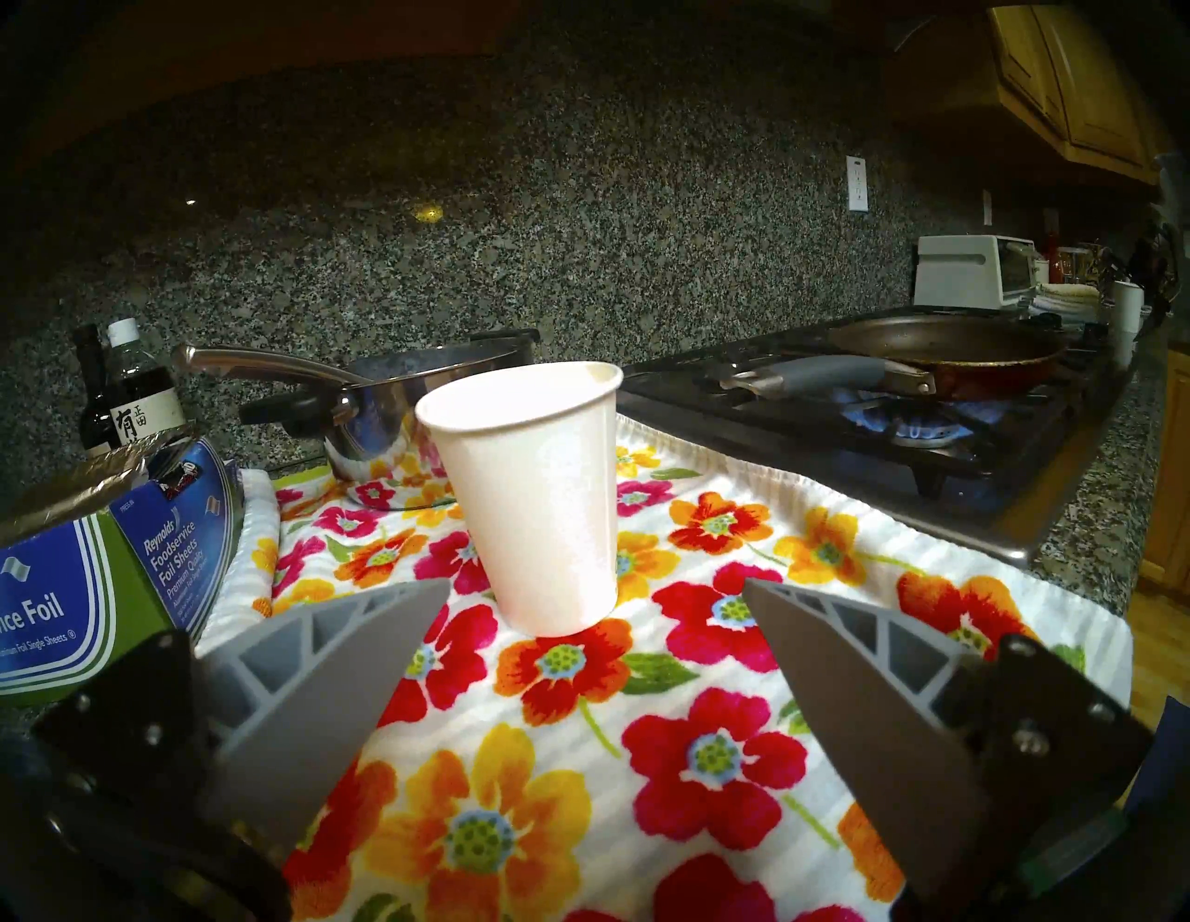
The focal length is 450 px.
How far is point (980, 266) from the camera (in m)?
0.869
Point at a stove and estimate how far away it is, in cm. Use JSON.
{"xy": [981, 475], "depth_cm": 22.5}
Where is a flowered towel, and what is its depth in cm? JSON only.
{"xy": [634, 766], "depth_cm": 13.1}
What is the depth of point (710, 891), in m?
0.091
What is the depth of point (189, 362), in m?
0.200
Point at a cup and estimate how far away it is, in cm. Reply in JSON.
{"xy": [522, 437], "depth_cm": 15.1}
